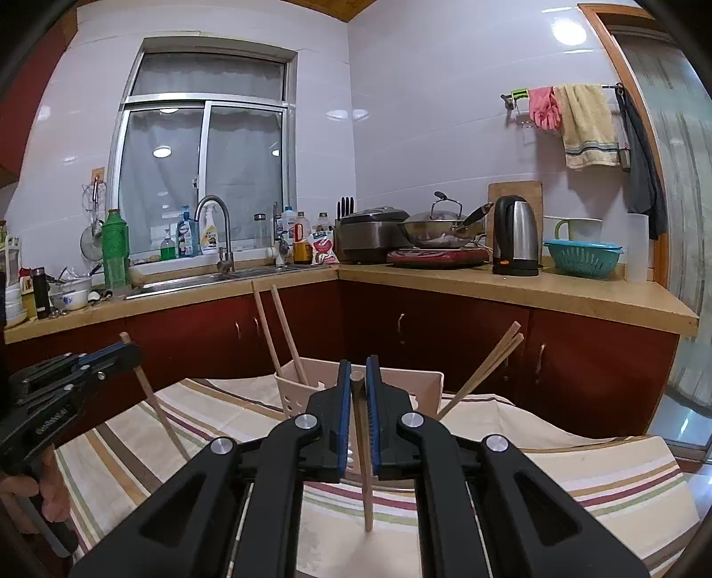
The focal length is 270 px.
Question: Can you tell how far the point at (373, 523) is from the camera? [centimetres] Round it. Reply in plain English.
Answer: The distance between the lens and the point at (373, 523) is 23 cm.

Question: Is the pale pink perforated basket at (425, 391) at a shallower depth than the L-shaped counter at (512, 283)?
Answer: yes

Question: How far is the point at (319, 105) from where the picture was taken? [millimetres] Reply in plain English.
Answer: Relative to the camera, the point at (319, 105) sits at a depth of 1478 mm.

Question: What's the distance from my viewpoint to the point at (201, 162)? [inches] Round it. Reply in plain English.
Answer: The range from the camera to the point at (201, 162) is 47 in.

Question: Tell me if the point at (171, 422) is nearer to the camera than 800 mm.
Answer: yes

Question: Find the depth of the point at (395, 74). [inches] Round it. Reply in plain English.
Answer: The camera is separated from the point at (395, 74) by 50 in.

